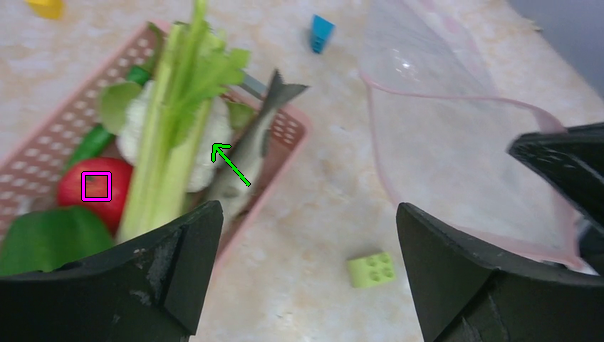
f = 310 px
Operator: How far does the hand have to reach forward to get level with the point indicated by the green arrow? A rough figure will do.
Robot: 6 inches
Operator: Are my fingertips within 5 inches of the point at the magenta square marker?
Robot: no
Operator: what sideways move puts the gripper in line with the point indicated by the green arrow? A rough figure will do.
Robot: 4 inches left
